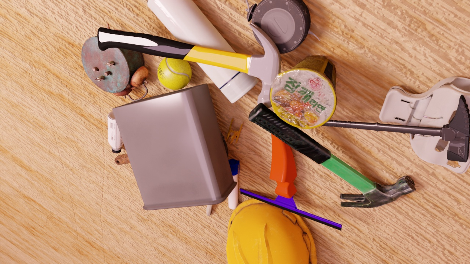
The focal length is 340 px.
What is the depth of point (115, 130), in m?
0.81
